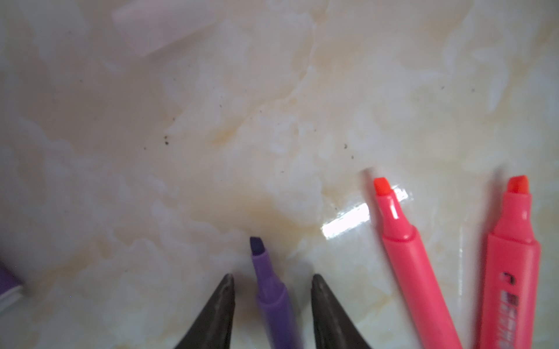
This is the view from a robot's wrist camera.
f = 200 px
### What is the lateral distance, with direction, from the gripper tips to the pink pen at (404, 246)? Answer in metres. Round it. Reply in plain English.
To line the gripper up with the pink pen at (404, 246), it needs to move 0.06 m to the right.

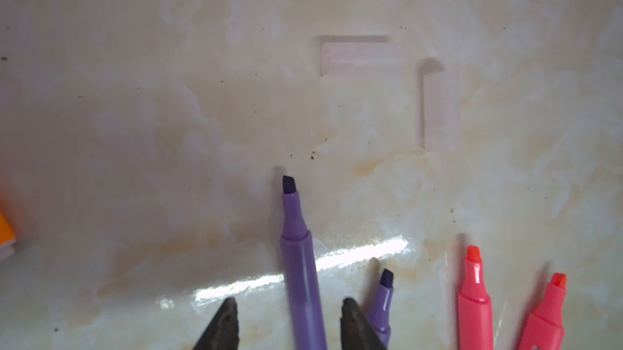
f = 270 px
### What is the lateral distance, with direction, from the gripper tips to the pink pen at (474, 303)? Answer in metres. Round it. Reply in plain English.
To line the gripper up with the pink pen at (474, 303), it needs to move 0.10 m to the right.

